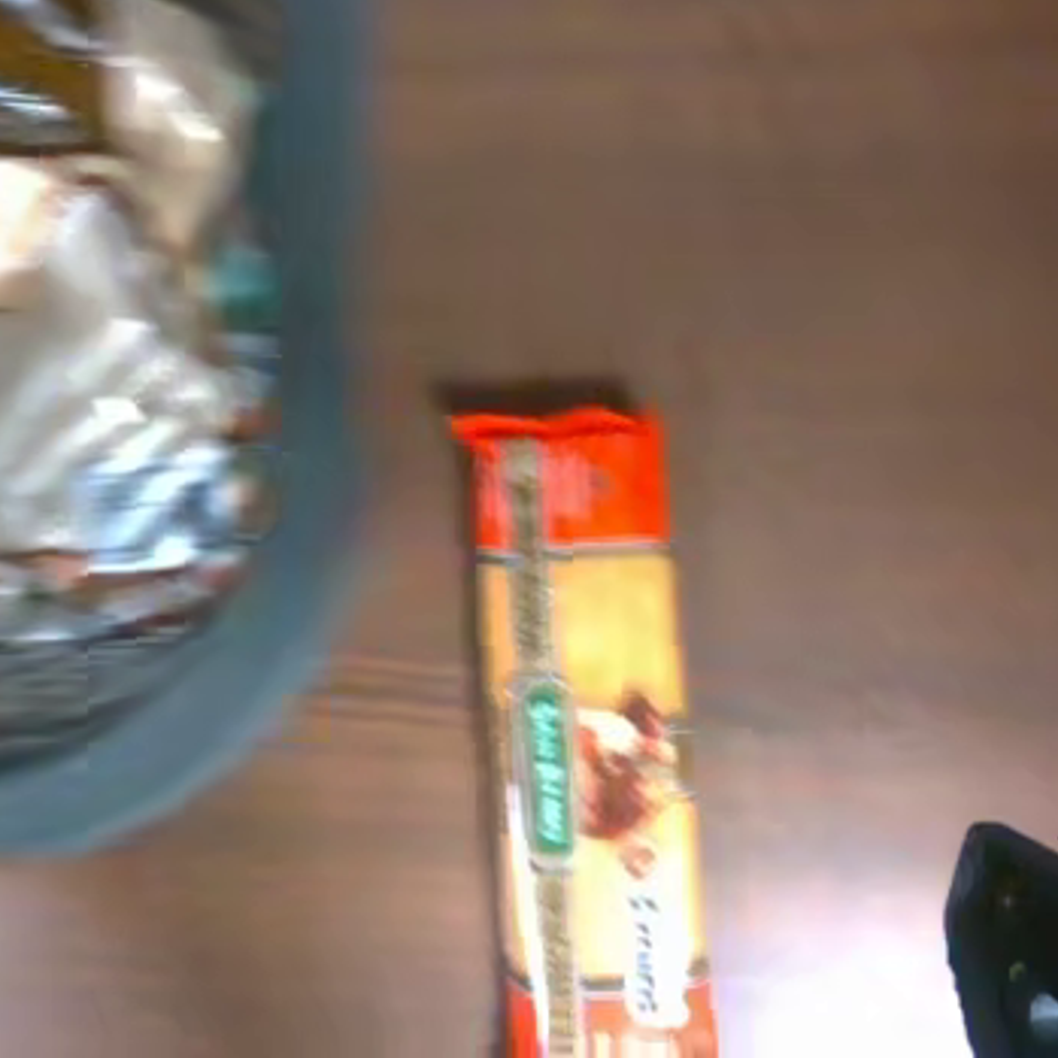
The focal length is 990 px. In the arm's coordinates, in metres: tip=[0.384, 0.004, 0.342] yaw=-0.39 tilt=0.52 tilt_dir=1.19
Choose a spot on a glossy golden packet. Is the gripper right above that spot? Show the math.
Glossy golden packet: pixel (607, 992)
Going straight down, the gripper lands at: (475, 658)
Error right in the picture ≈ 0.056 m
Error up in the picture ≈ -0.136 m
Picture right, in the arm's axes = (cos(yaw), sin(yaw)) = (cos(-0.39), sin(-0.39)) = (0.925, -0.380)
Picture up, in the arm's axes = (-sin(yaw), cos(yaw)) = (0.380, 0.925)
Move = error right × picture right + error up × picture up = 0.056 × (0.925, -0.380) + (-0.136) × (0.380, 0.925) = (0.000, -0.147) m
New position = tip + move = (0.384, 0.004) + (0.000, -0.147) = (0.384, -0.143) m
Distance to move = √(0.000² + (-0.147)²) = 0.147 m
Lined up (within 0.02 m)? 0.147 ≥ 0.02, so no
